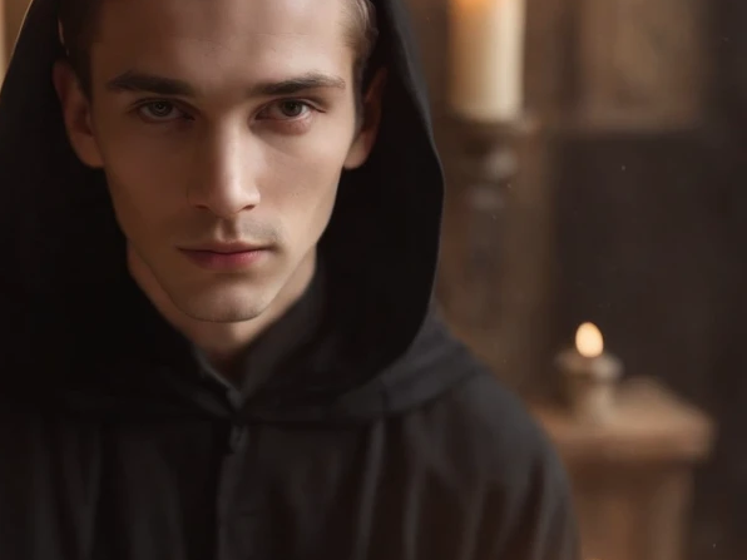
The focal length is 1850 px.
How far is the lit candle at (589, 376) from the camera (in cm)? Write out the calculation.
Endpoints: (580, 324), (603, 419)
Actual size ≈ 17.9 cm
Apparent size = √((603 - 580)² + (419 - 324)²) = 98 px
Distance = focal length · actual size / apparent size = 1850 · 17.9 / 98 = 337.9 cm
